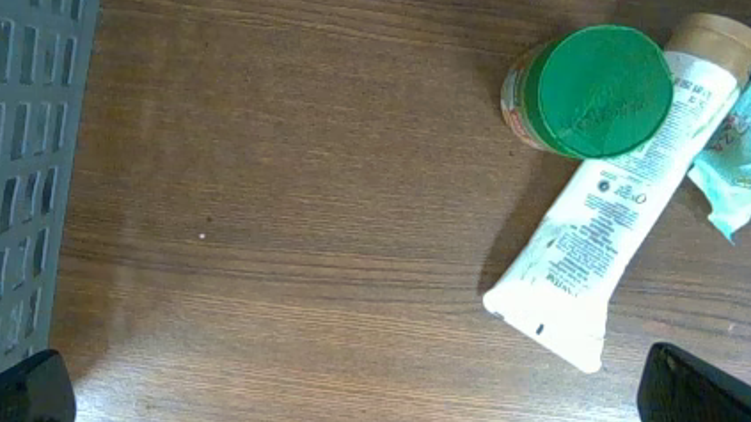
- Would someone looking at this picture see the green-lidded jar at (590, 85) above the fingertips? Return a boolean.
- true
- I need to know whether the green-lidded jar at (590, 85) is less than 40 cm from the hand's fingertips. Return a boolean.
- true
